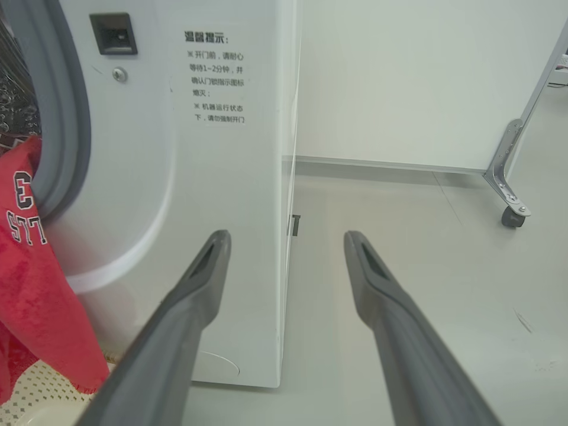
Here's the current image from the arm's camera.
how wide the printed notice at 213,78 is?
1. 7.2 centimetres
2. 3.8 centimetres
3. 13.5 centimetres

2

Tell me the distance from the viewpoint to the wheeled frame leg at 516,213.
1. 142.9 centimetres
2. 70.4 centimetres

2

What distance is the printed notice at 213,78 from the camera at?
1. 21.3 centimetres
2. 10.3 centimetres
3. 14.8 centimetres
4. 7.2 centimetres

3

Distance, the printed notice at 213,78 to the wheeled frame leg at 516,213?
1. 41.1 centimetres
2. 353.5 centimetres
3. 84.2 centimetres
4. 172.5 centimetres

3

